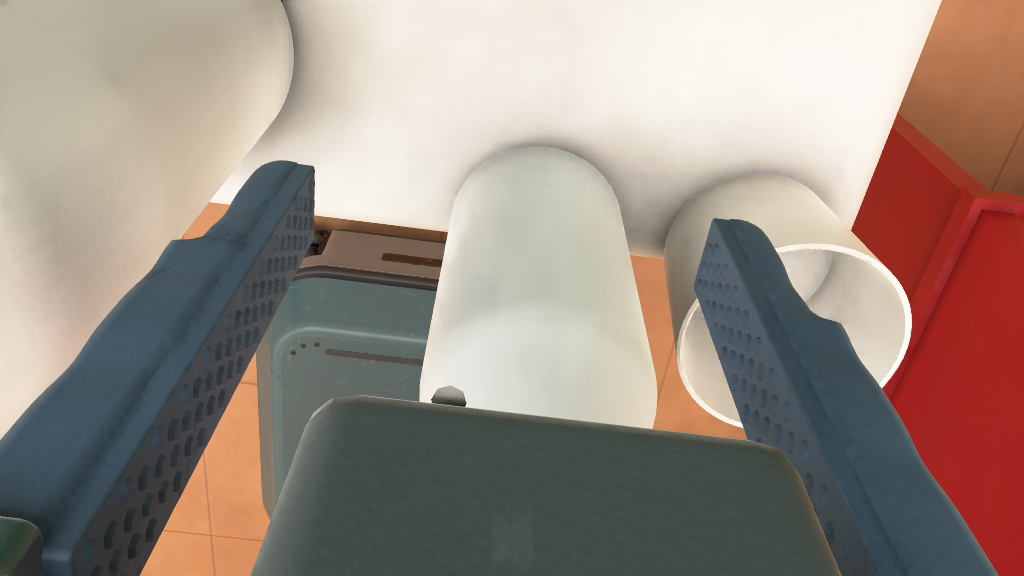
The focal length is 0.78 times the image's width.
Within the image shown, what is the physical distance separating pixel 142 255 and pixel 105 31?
0.052m

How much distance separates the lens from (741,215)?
0.291 metres

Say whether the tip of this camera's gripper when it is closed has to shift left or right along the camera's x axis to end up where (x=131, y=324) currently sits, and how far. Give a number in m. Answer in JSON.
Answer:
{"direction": "left", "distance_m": 0.050}

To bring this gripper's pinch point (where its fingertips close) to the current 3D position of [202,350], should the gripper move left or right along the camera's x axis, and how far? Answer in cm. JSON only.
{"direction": "left", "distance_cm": 4.1}

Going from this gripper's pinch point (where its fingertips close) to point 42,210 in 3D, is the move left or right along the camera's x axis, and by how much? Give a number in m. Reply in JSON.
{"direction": "left", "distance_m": 0.085}

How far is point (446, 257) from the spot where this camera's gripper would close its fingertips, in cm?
11.3

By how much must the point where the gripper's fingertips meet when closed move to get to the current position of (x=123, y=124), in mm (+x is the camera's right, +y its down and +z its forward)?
(-85, -23, 8)

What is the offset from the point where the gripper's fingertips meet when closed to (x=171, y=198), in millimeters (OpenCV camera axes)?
(-83, -9, 28)

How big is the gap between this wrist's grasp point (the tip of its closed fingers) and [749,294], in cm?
5.2

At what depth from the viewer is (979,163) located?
1229 millimetres

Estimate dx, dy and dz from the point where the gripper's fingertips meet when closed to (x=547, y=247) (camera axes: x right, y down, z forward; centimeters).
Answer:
(1.1, 0.0, 7.6)

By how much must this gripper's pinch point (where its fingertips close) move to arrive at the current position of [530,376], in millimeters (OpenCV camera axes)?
(5, 35, 35)

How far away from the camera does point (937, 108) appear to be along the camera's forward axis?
118.6 cm

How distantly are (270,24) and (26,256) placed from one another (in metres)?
0.154

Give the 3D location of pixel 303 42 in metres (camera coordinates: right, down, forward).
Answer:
(-0.077, -0.091, 0.300)

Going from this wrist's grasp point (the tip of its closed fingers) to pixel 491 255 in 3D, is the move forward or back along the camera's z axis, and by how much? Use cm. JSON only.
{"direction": "forward", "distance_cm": 7.8}

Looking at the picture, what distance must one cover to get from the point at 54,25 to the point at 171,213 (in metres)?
0.048

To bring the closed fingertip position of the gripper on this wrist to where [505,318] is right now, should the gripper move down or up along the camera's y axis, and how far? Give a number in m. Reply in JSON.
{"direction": "down", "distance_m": 0.021}

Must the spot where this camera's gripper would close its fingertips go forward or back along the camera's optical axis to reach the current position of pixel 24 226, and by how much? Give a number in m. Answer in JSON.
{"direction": "back", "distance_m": 0.027}

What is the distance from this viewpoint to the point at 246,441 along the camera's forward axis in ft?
5.101
